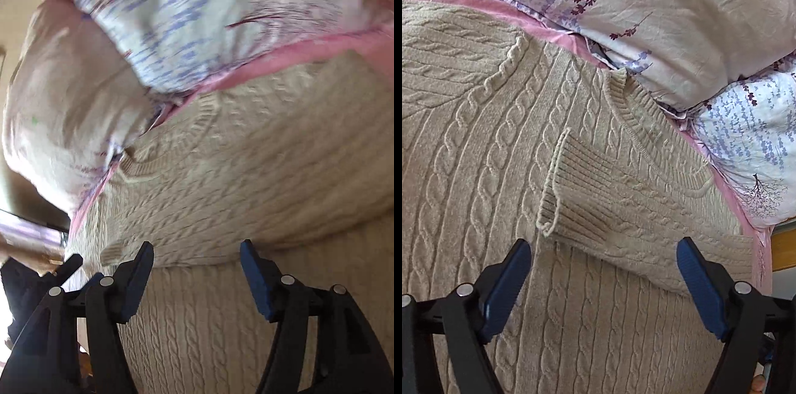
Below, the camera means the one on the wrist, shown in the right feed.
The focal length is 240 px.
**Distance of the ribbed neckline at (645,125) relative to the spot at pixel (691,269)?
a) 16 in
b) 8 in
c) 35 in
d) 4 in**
b

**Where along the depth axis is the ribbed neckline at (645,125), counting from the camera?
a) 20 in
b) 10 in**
b

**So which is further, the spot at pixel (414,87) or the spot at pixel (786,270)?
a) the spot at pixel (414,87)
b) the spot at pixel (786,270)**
b

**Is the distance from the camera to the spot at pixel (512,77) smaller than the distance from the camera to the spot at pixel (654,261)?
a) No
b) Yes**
b

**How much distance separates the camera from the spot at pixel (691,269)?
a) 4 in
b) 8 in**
a

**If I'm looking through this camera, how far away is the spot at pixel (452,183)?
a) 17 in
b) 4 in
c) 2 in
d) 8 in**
b

